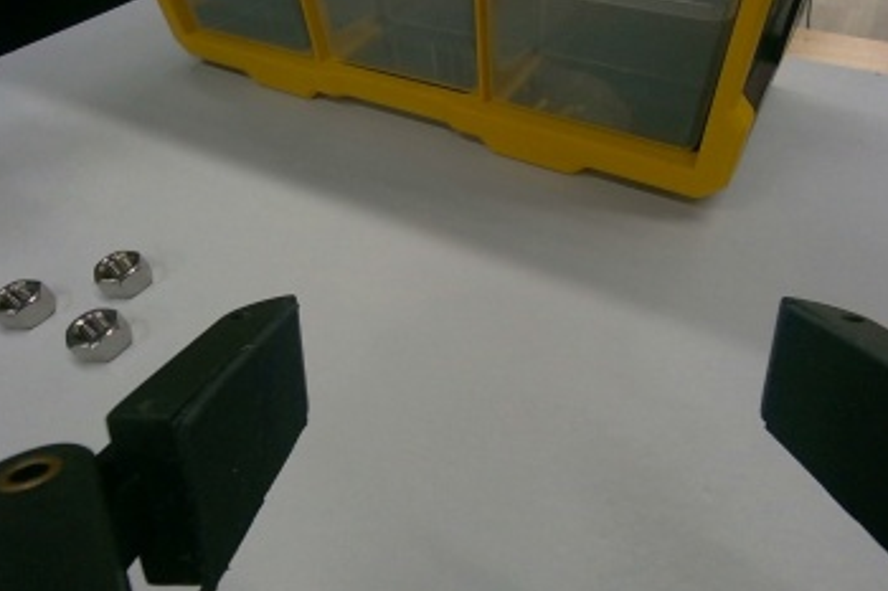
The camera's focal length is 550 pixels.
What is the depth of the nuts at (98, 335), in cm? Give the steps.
True span ≈ 2.2 cm
Endpoints: (98, 310), (98, 361)
Apparent span = 361 − 310 = 51 px
Distance from the camera = focal length × true span / apparent span = 550 × 2.2 / 51 = 23.7 cm
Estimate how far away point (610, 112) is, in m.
0.275
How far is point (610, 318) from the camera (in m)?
0.236
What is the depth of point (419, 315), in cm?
24.0
